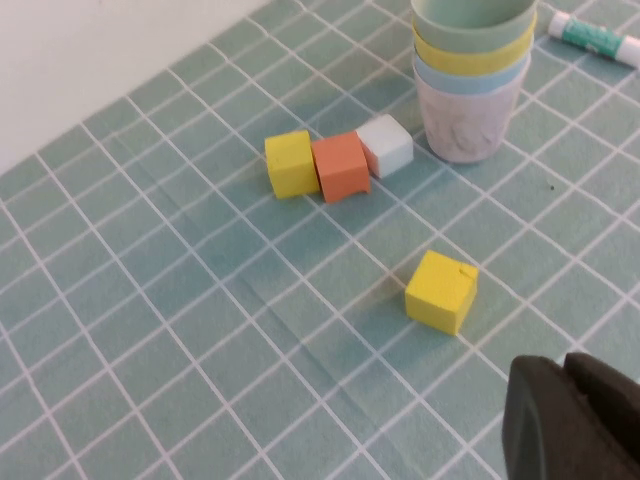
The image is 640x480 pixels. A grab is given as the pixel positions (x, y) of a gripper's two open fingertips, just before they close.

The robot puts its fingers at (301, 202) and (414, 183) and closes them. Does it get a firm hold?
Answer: No

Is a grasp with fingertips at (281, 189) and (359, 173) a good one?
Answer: No

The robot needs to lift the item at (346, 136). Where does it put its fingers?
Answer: [[264, 183], [373, 165]]

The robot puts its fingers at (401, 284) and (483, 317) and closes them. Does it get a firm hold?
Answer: Yes

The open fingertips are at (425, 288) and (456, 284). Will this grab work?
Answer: No

